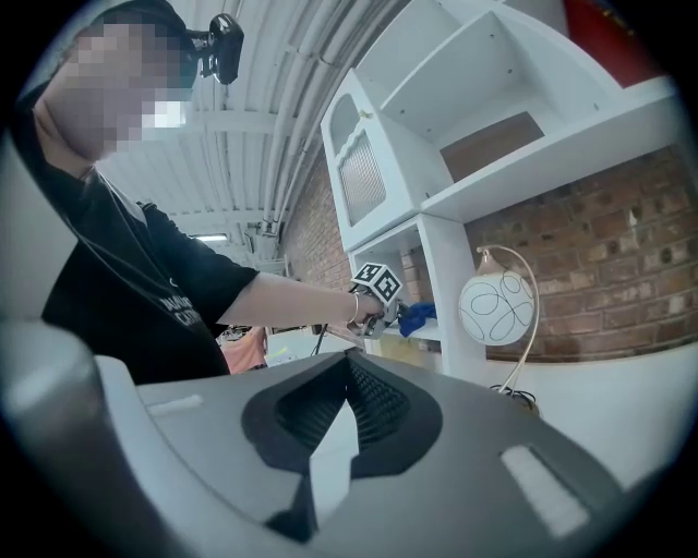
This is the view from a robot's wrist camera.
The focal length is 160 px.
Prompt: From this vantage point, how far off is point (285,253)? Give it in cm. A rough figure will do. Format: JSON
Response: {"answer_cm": 323}

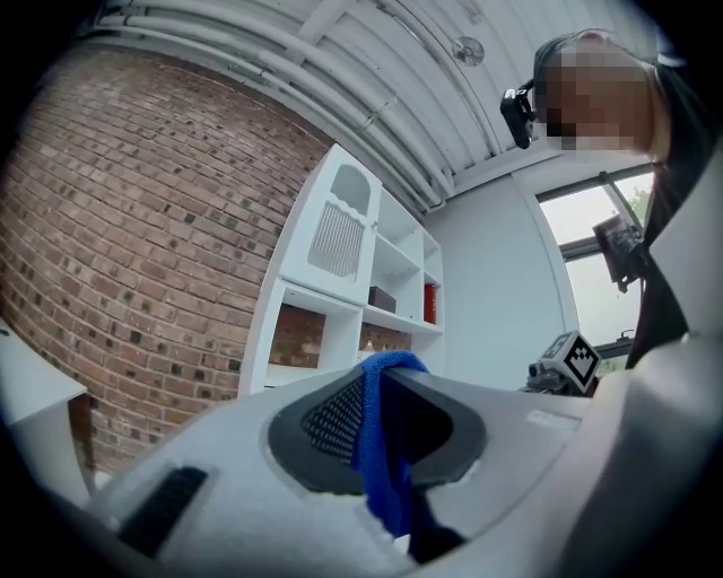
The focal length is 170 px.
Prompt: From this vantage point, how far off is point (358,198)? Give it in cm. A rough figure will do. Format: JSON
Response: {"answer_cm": 70}

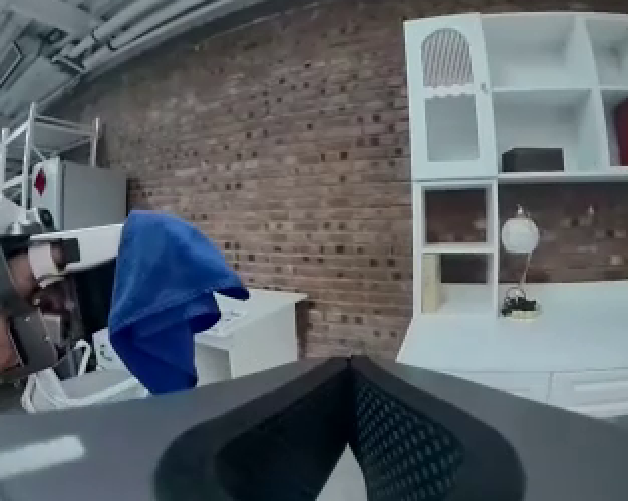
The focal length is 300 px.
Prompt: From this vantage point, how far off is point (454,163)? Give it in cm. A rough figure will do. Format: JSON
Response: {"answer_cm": 96}

